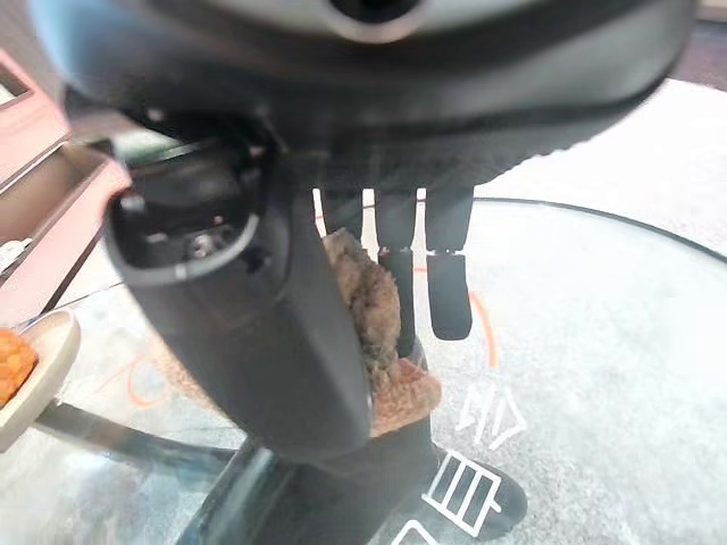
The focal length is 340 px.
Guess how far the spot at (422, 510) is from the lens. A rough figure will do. roughly 14 centimeters
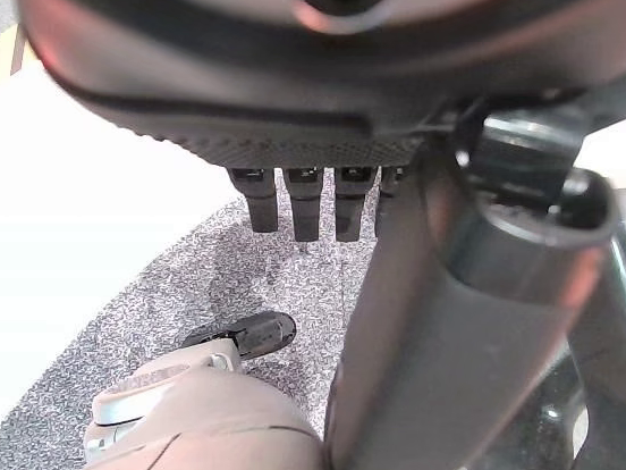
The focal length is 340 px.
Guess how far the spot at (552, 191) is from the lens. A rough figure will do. roughly 5 centimeters
